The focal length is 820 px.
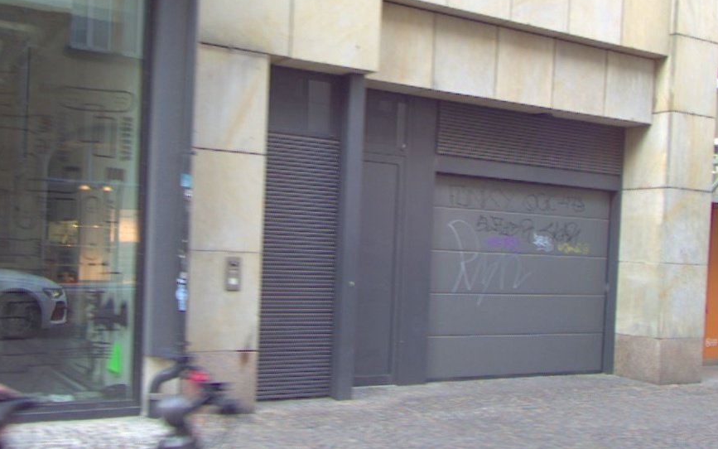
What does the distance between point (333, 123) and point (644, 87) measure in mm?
4669

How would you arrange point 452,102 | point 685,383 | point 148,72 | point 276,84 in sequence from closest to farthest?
point 148,72 < point 276,84 < point 452,102 < point 685,383

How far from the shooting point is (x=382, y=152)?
29.4ft

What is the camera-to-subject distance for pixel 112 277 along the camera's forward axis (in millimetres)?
7039

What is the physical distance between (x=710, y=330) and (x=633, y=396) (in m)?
4.34

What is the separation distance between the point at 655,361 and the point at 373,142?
459 centimetres

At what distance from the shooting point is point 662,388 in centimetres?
986

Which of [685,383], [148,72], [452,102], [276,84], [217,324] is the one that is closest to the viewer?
[148,72]

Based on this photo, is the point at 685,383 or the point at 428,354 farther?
the point at 685,383

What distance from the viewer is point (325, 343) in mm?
8051

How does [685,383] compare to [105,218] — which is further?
[685,383]

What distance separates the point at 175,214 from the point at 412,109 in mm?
3502

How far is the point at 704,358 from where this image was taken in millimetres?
12705

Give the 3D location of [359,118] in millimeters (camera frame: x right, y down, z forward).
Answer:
(-24, -1073, 8731)

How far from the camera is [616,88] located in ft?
34.3

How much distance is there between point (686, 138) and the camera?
35.3 feet

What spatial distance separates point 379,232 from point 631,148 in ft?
12.9

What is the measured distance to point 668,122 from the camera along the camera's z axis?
1060 cm

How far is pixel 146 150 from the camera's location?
21.4 ft

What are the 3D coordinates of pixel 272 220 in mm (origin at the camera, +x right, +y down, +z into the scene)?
(-839, -37, 7752)

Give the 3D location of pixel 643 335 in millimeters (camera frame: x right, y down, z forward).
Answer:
(3502, 1346, 10647)

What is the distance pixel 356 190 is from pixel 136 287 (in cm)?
289
